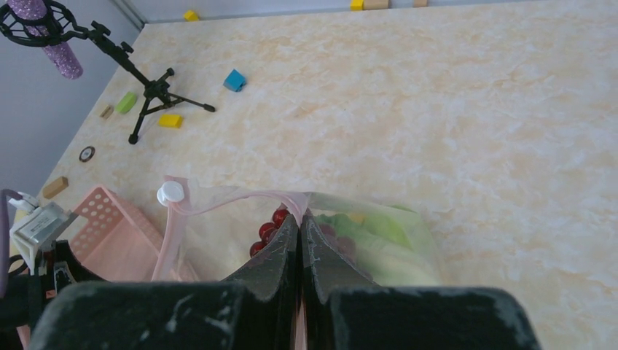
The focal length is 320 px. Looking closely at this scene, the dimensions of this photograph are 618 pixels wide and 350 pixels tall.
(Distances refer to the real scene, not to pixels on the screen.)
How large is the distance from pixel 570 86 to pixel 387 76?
0.261 meters

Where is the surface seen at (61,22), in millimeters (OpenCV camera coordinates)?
(-421, -263, 529)

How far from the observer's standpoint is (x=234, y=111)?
614 millimetres

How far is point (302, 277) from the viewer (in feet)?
0.354

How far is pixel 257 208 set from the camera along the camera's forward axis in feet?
1.637

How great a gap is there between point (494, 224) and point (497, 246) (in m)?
0.027

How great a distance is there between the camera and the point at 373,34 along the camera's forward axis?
1.950 feet

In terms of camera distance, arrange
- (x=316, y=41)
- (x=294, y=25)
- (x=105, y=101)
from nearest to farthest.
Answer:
(x=316, y=41) → (x=294, y=25) → (x=105, y=101)

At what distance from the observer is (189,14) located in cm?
80.6

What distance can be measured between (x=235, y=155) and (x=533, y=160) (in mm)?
455

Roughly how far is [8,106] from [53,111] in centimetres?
8.2

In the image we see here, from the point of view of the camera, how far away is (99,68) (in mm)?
819

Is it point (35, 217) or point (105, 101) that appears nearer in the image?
point (35, 217)

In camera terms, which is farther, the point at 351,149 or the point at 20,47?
the point at 20,47

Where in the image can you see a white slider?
(170, 192)

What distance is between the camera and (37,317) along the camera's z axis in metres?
0.329

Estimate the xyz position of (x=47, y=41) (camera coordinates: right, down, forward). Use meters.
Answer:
(-0.409, -0.211, 0.486)

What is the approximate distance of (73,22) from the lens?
1.649 feet
